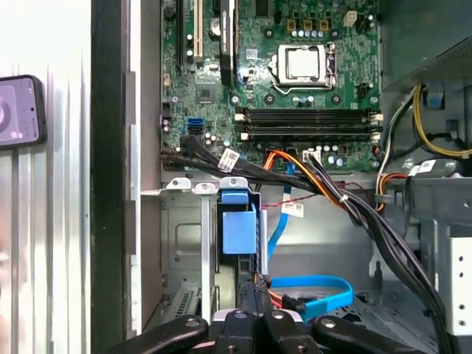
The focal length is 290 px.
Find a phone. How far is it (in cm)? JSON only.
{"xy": [23, 127], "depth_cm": 32.2}
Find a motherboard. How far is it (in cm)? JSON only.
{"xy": [264, 75], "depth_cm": 32.5}
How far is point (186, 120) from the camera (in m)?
0.318
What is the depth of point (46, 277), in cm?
33.5
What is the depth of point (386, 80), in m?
0.330
